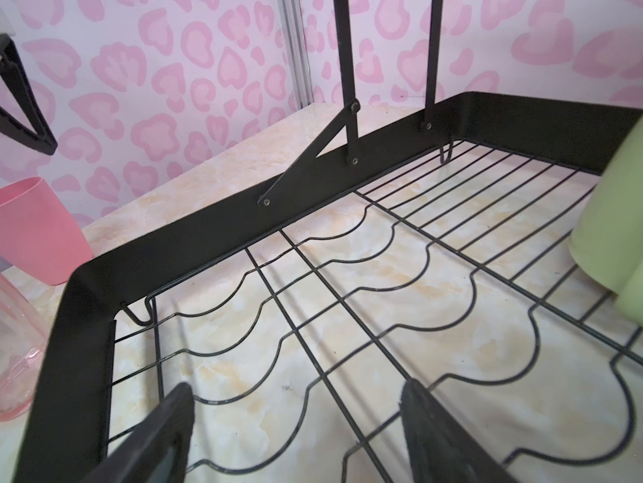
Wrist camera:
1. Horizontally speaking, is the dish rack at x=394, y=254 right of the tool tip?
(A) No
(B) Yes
B
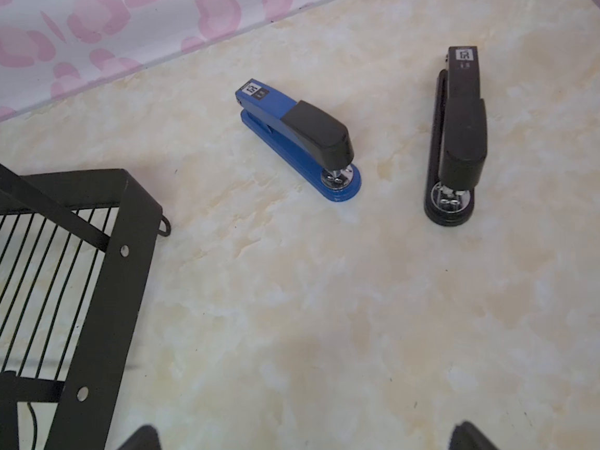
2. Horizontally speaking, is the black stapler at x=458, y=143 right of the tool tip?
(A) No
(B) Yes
B
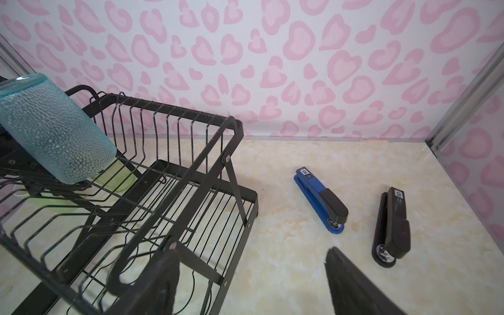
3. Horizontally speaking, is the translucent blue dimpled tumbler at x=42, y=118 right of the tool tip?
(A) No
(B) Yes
A
